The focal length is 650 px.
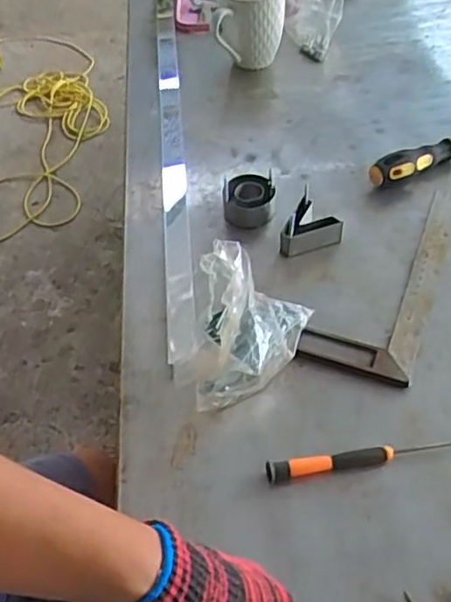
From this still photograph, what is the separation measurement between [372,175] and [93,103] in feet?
5.12

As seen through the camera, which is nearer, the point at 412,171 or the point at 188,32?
the point at 412,171

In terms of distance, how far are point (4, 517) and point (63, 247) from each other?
1.50 m

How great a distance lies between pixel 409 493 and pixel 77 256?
1342 mm

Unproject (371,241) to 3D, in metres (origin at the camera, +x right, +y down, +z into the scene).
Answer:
(0.147, -0.060, 0.653)

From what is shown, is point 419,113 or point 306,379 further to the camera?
point 419,113

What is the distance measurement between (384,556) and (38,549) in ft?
0.84

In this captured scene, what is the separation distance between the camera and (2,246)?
1740mm

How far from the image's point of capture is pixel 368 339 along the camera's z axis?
0.57 metres

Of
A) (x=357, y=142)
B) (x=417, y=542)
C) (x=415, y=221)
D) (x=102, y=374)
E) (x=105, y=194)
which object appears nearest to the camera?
(x=417, y=542)

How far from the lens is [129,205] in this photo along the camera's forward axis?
0.70 meters

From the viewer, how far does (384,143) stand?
0.78m

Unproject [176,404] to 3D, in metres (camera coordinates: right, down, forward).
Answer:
(-0.041, 0.086, 0.542)

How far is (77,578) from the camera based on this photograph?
0.32m

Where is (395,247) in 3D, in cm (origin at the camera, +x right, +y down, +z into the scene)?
(16.9, -5.4, 64.5)

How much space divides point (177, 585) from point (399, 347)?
31.0cm

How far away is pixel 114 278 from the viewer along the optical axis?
1.61m

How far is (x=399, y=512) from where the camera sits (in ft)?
1.56

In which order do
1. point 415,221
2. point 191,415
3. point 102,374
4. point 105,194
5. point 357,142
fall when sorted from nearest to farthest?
point 191,415, point 415,221, point 357,142, point 102,374, point 105,194

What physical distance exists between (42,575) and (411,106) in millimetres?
691

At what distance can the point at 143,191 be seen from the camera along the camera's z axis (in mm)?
719

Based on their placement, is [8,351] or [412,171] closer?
[412,171]

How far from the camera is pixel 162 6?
1014 mm
